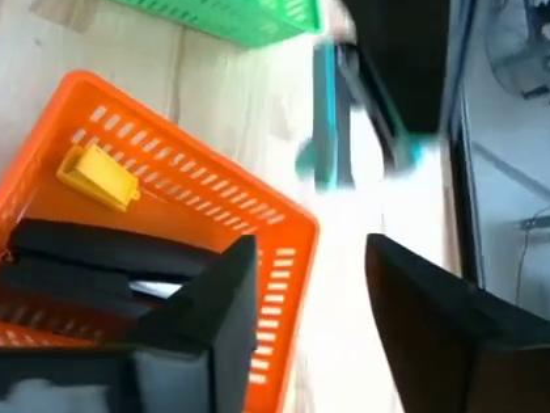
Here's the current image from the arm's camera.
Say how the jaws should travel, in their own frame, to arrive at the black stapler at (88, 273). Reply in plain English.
Shift 3.6 inches to the left, 1.7 inches down and 2.4 inches forward.

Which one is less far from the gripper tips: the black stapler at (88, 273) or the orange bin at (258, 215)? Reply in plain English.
That's the black stapler.

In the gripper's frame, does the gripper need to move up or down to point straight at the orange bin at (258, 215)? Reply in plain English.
For pointing at the orange bin at (258, 215), the required vertical shift in gripper coordinates is down.

